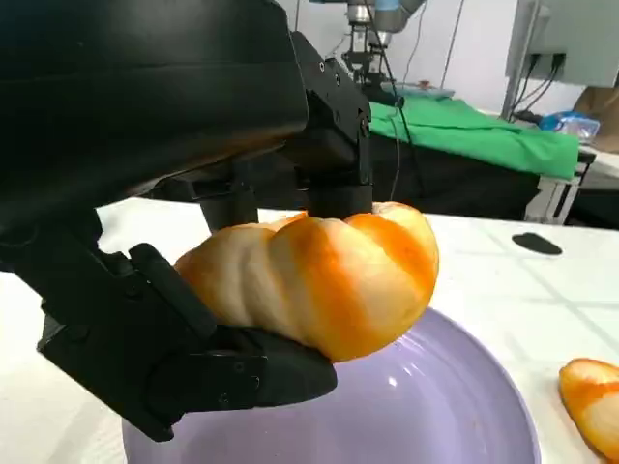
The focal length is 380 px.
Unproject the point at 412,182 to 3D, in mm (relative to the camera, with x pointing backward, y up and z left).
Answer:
(-711, 96, -182)

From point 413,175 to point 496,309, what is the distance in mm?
419

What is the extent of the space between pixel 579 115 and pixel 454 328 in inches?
39.19

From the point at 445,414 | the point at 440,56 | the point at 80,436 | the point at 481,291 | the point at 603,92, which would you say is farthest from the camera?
the point at 440,56

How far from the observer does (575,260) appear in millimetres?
444

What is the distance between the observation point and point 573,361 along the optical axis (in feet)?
0.766

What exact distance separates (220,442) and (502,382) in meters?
0.152

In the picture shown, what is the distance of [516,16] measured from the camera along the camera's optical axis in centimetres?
122.3

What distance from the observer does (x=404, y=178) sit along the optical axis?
27.90 inches

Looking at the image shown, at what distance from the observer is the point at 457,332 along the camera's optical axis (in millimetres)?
243

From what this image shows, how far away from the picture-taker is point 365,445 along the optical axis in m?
0.189

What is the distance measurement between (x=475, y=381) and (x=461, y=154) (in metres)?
0.550

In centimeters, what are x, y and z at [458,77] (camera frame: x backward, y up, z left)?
(-187.3, 77.4, -71.3)

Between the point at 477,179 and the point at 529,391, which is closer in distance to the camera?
the point at 529,391

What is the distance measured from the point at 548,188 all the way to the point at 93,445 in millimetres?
794

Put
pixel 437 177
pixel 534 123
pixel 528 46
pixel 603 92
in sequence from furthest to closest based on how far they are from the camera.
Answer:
pixel 534 123 > pixel 528 46 > pixel 603 92 > pixel 437 177

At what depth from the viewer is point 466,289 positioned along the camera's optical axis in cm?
35.3

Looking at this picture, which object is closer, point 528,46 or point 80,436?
point 80,436

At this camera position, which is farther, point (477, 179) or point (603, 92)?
point (603, 92)

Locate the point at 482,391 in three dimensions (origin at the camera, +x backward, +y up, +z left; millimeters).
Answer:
(-212, -89, -94)

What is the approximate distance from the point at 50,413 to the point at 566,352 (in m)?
0.331

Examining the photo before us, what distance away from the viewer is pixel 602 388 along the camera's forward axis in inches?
7.99

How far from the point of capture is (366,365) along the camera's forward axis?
0.237 m
